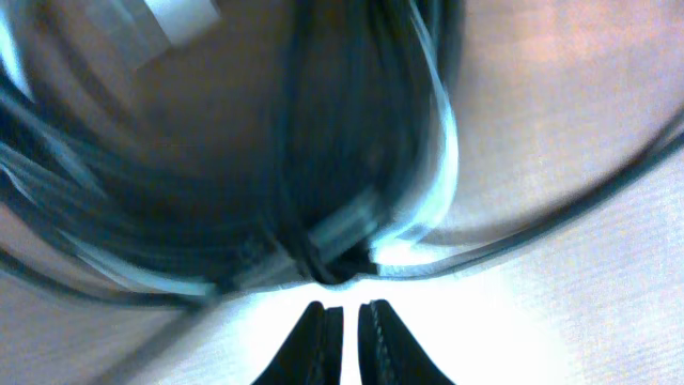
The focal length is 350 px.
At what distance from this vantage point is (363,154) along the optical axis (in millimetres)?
100

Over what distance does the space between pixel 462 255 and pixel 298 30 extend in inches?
3.29

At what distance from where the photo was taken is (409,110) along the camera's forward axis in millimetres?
98

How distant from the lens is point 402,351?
0.07m

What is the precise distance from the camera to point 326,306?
0.11 metres

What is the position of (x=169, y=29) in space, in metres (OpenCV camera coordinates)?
(-0.043, -0.040, 0.085)

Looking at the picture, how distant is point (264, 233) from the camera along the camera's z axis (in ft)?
0.34

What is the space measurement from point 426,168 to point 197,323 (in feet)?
0.28

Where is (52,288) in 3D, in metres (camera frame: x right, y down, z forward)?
(-0.084, 0.027, 0.099)

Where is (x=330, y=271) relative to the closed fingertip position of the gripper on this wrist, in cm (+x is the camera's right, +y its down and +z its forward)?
(-0.3, -0.9, 1.4)

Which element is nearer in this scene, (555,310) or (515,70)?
(515,70)

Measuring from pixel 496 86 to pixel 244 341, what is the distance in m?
0.11

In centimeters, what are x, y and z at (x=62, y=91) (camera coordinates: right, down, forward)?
(-7.1, -2.6, 8.7)

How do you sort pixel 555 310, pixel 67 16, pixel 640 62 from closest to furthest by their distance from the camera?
pixel 67 16, pixel 640 62, pixel 555 310

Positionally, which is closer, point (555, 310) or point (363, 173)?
point (363, 173)

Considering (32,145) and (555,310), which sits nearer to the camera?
(32,145)

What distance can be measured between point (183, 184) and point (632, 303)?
163 millimetres

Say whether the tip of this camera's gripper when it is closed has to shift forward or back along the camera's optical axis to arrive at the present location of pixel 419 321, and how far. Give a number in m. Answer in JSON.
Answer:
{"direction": "forward", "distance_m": 0.024}

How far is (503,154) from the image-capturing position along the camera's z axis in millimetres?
105

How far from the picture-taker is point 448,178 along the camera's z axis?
0.10 metres

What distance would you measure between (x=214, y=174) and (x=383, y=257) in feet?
0.18

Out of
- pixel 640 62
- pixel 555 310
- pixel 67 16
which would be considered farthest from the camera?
pixel 555 310

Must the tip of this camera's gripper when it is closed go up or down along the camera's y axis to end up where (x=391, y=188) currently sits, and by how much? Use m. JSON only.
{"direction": "up", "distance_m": 0.035}

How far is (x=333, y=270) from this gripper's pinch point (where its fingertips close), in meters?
0.02

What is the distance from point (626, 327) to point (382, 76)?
136mm

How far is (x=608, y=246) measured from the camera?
0.396ft

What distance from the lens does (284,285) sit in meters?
0.11
